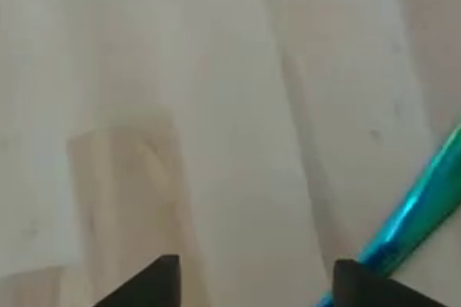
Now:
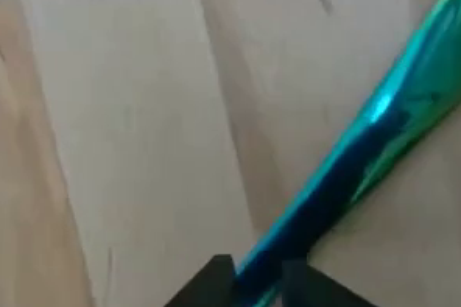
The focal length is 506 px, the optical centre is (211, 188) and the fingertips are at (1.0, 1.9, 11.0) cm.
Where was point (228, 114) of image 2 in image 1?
[311, 200]
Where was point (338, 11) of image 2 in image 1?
[384, 140]
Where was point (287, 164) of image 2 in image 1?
[349, 236]
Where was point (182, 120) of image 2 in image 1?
[279, 204]
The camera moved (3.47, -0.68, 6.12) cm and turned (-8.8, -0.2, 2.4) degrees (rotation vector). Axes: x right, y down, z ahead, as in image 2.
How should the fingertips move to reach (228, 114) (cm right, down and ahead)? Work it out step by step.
Same point in image 1: (311, 200)
Lens distortion: small
With the camera's turn undone = (311, 200) rotated by (8.8, 0.2, -2.4) degrees = (313, 118)
Shift in x = 313 - 228 = 85 px
Pixels from centre = 313 - 211 = 102 px
Depth = (focal length · move right - pixels from centre · move ahead) / shift = (506 · 3.47 - 102 · 6.12) / 85 = (1755.82 - 624.24) / 85 = 1131.58 / 85 = 13.3 cm
Right of the camera = (x - centre x) · depth / focal length = (228 - 211) · 13.3 / 506 = 0.4 cm
Down from the camera = (y - centre y) · depth / focal length = (114 - 188) · 13.3 / 506 = -1.9 cm
From the fingertips = (right, down, depth) - fingertips = (0.4, -1.9, 13.3) - (1.0, 1.9, 11.0) = (-0.6, -3.8, 2.3) cm
Is that point where the fingertips would close? no
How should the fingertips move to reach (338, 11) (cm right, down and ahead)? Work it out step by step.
Same point in image 1: (384, 140)
Lens distortion: small
With the camera's turn undone = (384, 140) rotated by (8.8, 0.2, -2.4) degrees = (387, 52)
Shift in x = 387 - 338 = 49 px
Pixels from centre = 387 - 211 = 176 px
Depth = (focal length · move right - pixels from centre · move ahead) / shift = (506 · 3.47 - 176 · 6.12) / 49 = (1755.82 - 1077.12) / 49 = 678.7 / 49 = 13.9 cm
Right of the camera = (x - centre x) · depth / focal length = (338 - 211) · 13.9 / 506 = 3.5 cm
Down from the camera = (y - centre y) · depth / focal length = (11 - 188) · 13.9 / 506 = -4.9 cm
From the fingertips = (right, down, depth) - fingertips = (3.5, -4.9, 13.9) - (1.0, 1.9, 11.0) = (2.5, -6.8, 2.9) cm
Is that point where the fingertips would close? no
